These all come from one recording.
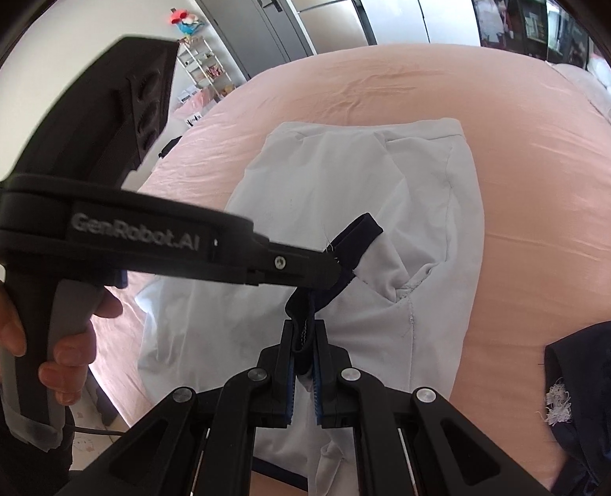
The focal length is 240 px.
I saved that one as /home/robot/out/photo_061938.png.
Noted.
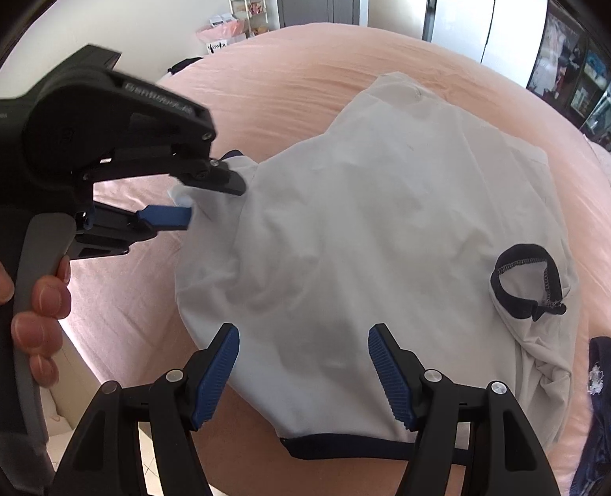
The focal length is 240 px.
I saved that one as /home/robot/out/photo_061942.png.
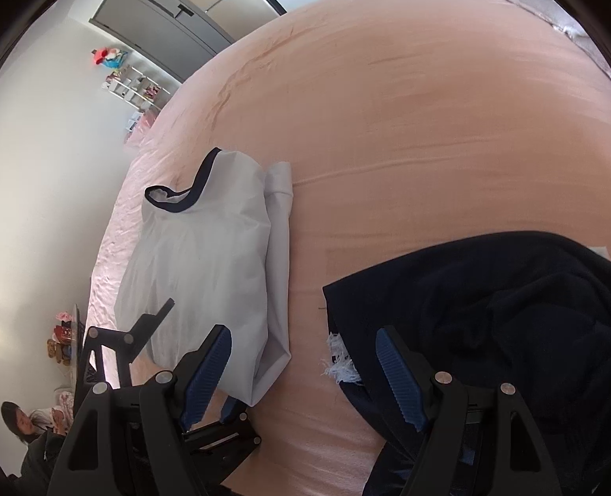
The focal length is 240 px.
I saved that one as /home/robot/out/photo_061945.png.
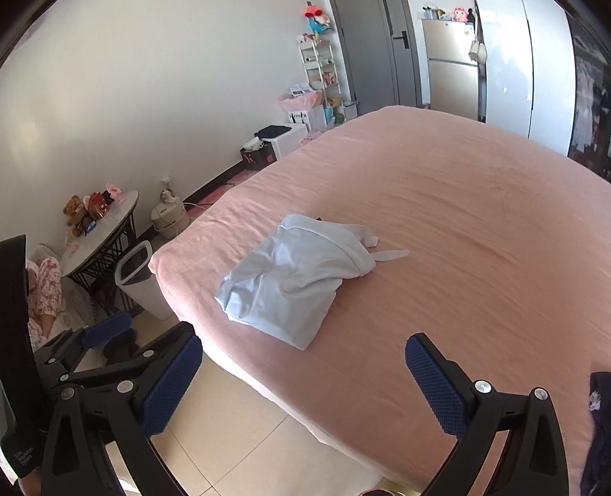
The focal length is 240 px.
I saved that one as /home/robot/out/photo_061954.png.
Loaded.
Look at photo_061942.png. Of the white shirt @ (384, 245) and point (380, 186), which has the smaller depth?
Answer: the white shirt @ (384, 245)
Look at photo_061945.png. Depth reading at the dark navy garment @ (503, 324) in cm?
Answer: roughly 8.8 cm
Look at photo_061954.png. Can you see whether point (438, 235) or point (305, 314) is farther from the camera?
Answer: point (438, 235)
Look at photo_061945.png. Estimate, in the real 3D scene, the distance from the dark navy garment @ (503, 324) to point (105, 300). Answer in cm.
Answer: roughly 74.9 cm
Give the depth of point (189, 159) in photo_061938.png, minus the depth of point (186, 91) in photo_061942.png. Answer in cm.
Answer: 23.6 cm
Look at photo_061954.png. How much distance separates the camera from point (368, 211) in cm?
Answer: roughly 50.8 cm
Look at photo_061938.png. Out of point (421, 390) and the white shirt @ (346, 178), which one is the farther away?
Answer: the white shirt @ (346, 178)
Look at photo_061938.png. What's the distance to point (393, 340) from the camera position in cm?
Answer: roughly 15.4 cm
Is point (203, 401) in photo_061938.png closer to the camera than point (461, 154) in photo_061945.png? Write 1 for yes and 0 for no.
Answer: 1
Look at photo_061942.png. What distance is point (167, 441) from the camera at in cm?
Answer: roughly 3.9 cm
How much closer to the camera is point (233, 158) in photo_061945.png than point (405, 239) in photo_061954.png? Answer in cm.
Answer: 20.5 cm
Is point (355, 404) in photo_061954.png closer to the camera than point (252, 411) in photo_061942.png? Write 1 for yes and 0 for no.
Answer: 0
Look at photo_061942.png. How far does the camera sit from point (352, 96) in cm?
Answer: roughly 30.1 cm
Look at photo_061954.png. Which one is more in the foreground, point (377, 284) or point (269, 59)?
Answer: point (377, 284)
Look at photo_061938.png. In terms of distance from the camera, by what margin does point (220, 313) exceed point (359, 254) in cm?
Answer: roughly 9.1 cm
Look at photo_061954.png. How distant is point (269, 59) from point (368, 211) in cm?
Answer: roughly 205.7 cm
